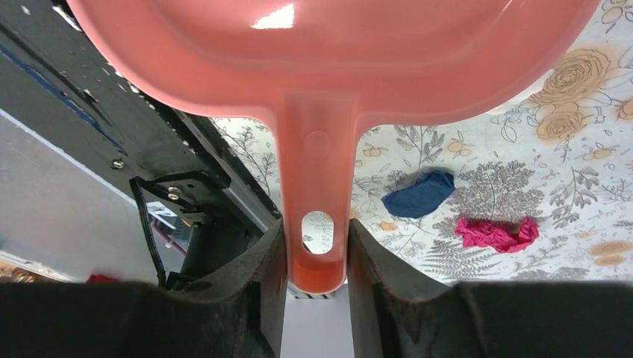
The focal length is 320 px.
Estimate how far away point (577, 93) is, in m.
0.20
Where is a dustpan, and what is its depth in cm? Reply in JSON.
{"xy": [317, 97], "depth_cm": 10.3}
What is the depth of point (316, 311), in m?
0.61
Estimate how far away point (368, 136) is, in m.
0.24
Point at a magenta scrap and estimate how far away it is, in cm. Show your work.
Location: (496, 233)
Edge pixels: (496, 222), (496, 251)
Span in pixels = 251 - 222 = 29 px
Physical span: about 3.2 cm
Depth = focal length * physical span / span in pixels = 320 * 3.2 / 29 = 35.3 cm
